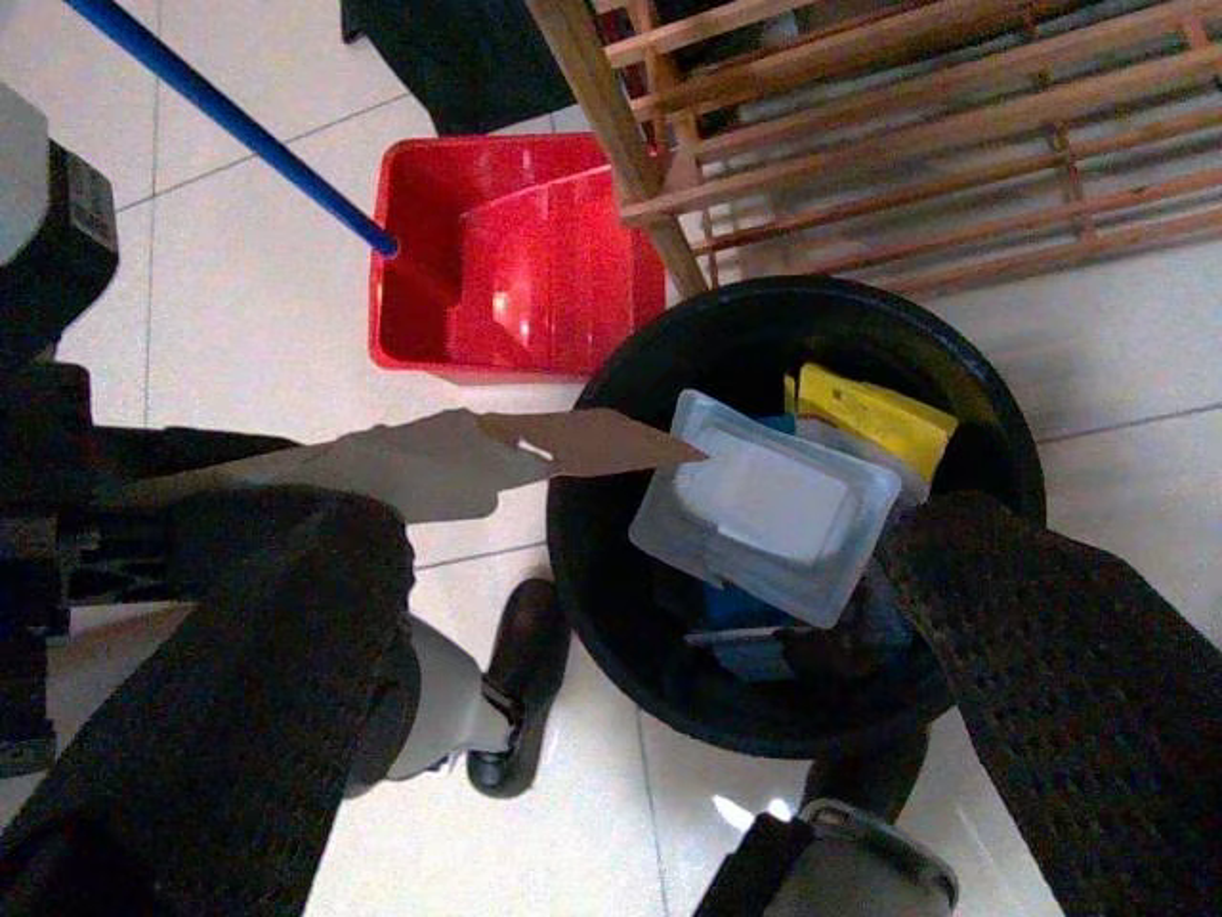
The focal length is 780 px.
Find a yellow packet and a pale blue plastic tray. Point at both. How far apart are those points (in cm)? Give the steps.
Yellow packet: pixel (879, 421), depth ≈ 49.9 cm
Pale blue plastic tray: pixel (766, 507), depth ≈ 51.2 cm
Offset in the image plane ≈ 9.0 cm
Depth offset = 51.2 - 49.9 = 1.3 cm
Distance = sqrt(offset in the image plane^2 + depth offset^2) = sqrt(9.0^2 + 1.3^2) = 9.1 cm
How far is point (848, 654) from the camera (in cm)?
52.7
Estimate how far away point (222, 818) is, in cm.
6.0
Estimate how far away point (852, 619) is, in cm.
52.8
